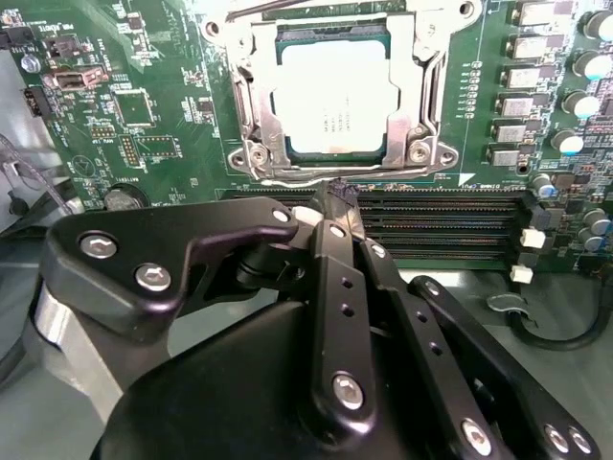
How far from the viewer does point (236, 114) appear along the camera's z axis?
0.166 metres

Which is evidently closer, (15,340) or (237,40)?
(237,40)

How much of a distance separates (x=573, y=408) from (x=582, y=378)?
0.60 inches

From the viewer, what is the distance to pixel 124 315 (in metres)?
0.066

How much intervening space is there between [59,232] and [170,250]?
2.0cm

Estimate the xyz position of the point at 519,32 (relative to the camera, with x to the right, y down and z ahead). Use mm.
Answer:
(75, -69, 132)

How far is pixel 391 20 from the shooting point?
0.132 m

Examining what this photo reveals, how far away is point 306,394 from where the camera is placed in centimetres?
6.2

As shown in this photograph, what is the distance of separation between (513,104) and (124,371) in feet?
0.494

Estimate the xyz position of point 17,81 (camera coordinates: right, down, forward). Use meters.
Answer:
(-0.144, -0.073, 0.188)

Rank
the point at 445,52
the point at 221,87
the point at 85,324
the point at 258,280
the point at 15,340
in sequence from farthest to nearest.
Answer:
the point at 15,340 → the point at 221,87 → the point at 445,52 → the point at 258,280 → the point at 85,324

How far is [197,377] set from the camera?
61mm

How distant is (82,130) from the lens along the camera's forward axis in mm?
183

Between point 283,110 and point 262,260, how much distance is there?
0.243 feet

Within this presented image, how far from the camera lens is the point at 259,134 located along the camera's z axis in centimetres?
16.5

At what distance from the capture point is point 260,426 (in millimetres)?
58

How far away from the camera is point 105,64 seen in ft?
0.533

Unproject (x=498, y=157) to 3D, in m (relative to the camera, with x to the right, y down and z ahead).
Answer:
(0.078, -0.028, 0.153)

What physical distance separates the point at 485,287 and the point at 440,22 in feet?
0.412

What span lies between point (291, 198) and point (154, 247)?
4.39 inches

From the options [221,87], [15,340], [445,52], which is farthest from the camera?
[15,340]

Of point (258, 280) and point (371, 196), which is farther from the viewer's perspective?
point (371, 196)

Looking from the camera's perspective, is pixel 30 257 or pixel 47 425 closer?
pixel 47 425
